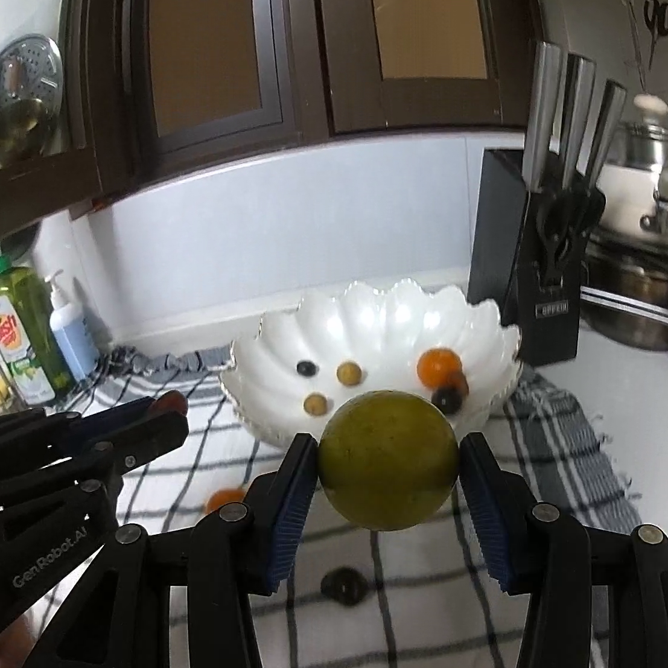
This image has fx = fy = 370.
Q: Quick check: width of the big yellow-green fruit? Use millimeters.
A: Around 44 millimeters.
Q: Could you check which is nearer to the camera, the big yellow-green fruit or the black knife block?
A: The big yellow-green fruit.
